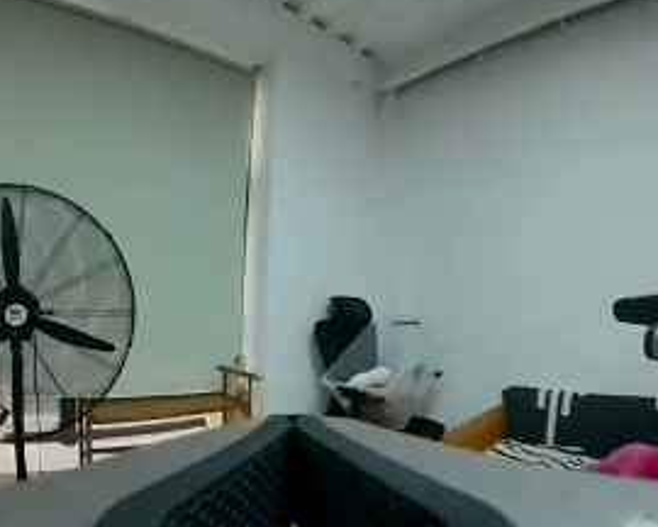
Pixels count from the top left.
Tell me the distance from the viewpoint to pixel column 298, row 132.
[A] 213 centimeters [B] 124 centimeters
[A]
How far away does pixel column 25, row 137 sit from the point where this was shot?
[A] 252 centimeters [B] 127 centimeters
[B]
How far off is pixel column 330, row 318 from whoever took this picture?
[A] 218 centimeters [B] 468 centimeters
[A]
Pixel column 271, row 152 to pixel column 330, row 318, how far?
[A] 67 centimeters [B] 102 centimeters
[B]
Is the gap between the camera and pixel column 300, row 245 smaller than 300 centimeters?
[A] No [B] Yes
[B]
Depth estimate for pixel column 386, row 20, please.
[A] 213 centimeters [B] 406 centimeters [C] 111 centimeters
[A]
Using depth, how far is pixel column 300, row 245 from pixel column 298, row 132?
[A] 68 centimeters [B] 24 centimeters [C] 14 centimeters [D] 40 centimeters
[A]
